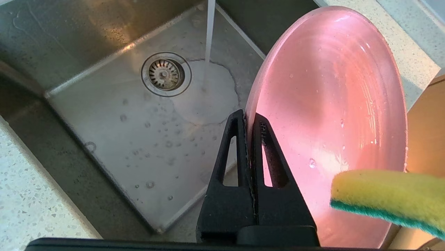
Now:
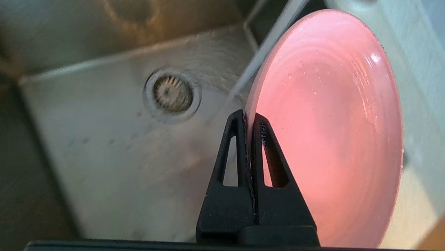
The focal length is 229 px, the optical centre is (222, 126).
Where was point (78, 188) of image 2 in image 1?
[112, 165]
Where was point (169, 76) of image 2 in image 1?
[159, 60]
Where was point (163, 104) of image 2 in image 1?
[161, 83]
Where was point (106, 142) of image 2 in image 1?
[123, 125]
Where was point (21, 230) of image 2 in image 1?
[79, 180]
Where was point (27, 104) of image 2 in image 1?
[56, 112]
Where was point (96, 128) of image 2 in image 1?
[113, 116]
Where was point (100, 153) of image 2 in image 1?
[122, 134]
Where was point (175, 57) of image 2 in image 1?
[159, 44]
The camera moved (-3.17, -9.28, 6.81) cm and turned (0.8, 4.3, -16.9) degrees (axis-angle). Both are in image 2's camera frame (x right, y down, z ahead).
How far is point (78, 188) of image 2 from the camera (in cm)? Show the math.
Match in image 1: (112, 165)
Lens distortion: small
Corrected for the turn = (112, 165) rotated by (-0.8, -4.3, 16.9) degrees = (83, 132)
Parallax in y = 132 − 188 = -56 px
Pixels from centre = 132 − 126 = 6 px
Depth = (focal length × move down − pixels from centre × move ahead) / parallax = (229 × (-9.28) − 6 × 6.81) / (-56) = (-2125.12 − 40.86) / (-56) = -2165.98 / (-56) = 38.7 cm
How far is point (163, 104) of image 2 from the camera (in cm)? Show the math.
Match in image 1: (161, 83)
Lens distortion: small
Corrected for the turn = (161, 83) rotated by (-0.8, -4.3, 16.9) degrees = (158, 67)
Parallax in y = 67 − 104 = -37 px
Pixels from centre = 67 − 126 = -59 px
Depth = (focal length × move down − pixels from centre × move ahead) / parallax = (229 × (-9.28) − (-59) × 6.81) / (-37) = (-2125.12 − (-401.79)) / (-37) = -1723.33 / (-37) = 46.6 cm
